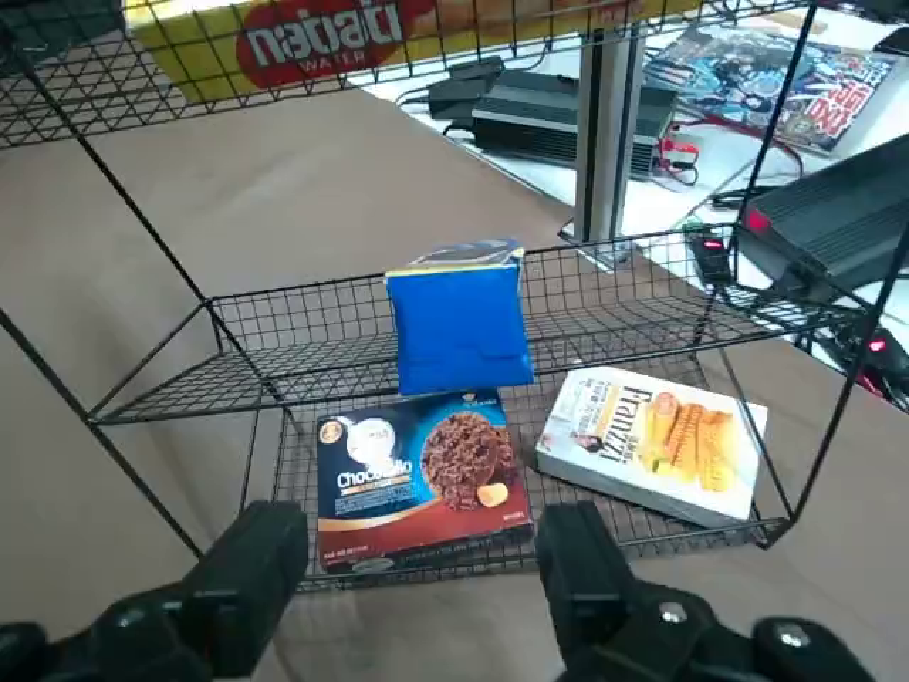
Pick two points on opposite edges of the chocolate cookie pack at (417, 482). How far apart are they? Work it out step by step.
Physical span ≈ 15.5 cm
Edges: (318, 501), (517, 464)
Span in pixels = √((517 − 318)² + (501 − 464)²) = 202 px
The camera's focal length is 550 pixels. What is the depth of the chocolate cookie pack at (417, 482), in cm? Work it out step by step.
Depth = focal length × physical span ÷ span in pixels = 550 × 15.5 ÷ 202 = 42.2 cm
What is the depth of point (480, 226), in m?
0.668
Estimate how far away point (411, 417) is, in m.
0.452
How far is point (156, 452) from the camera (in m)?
0.538
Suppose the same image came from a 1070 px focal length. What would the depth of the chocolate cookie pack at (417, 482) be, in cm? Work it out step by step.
Depth = focal length × physical span ÷ span in pixels = 1070 × 15.5 ÷ 202 = 82.1 cm
